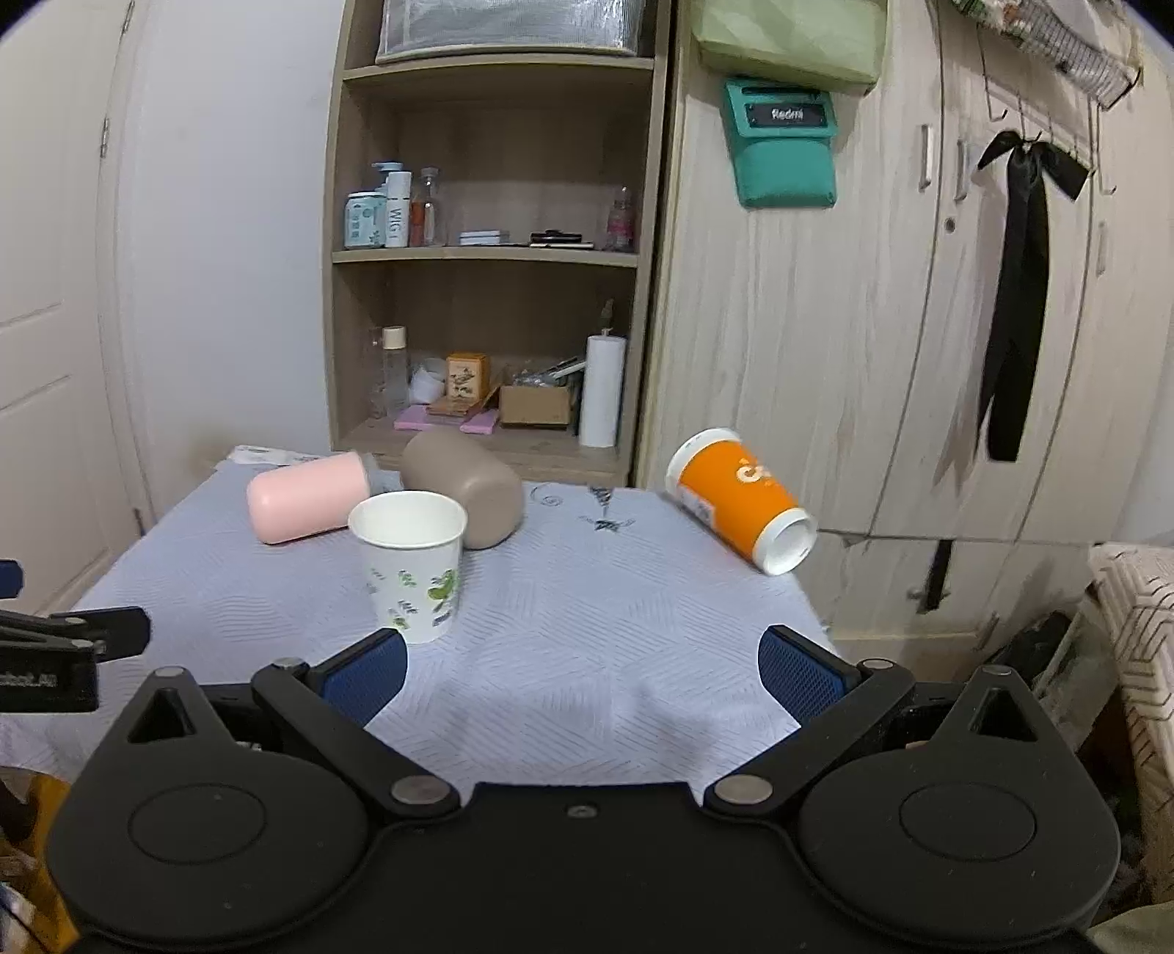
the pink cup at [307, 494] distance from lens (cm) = 40.3
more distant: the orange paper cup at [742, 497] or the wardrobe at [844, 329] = wardrobe
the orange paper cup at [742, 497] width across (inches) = 2.9
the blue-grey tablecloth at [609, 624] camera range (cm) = 37.1
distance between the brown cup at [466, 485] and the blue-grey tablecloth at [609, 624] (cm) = 14.7
